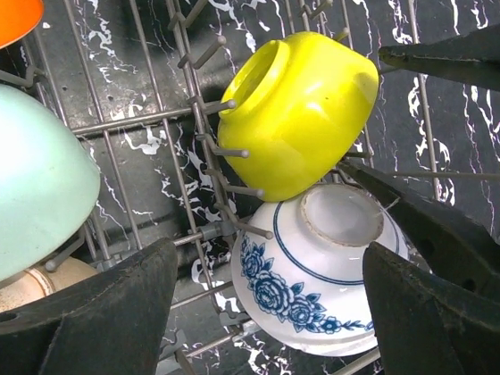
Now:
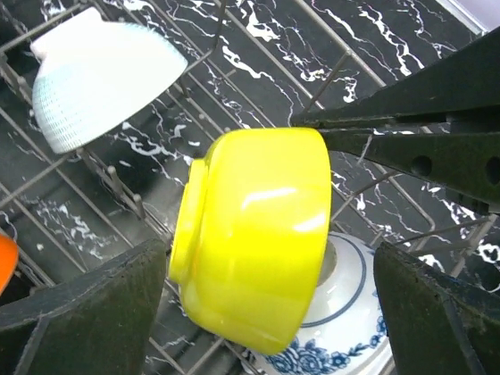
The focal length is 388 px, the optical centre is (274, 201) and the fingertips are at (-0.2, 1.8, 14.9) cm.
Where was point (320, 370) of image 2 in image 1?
[306, 325]
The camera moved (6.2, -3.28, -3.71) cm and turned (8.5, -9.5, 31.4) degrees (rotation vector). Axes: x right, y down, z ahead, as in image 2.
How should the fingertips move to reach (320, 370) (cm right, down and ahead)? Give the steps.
Same point in image 1: (306, 325)
Lens distortion: small
Without the rotation = (306, 325) rotated by (-8.5, 9.5, -31.4) degrees = (456, 339)
Shift in x = 456 - 320 = 136 px
Pixels from centre = 456 - 274 = 182 px
Depth = (focal length * move right - pixels from centre * move ahead) / shift = (388 * 6.2 - 182 * (-3.71)) / 136 = (2405.6 - (-675.22)) / 136 = 3080.82 / 136 = 22.7 cm
Right of the camera = (x - centre x) * depth / focal length = (320 - 274) * 22.7 / 388 = 2.7 cm
Down from the camera = (y - centre y) * depth / focal length = (370 - 201) * 22.7 / 388 = 9.9 cm
Offset = (right, down, depth) - fingertips = (2.7, 9.9, 22.7) - (-0.2, 1.8, 14.9) = (2.9, 8.1, 7.8) cm
Would the fingertips close on that exact spot? no
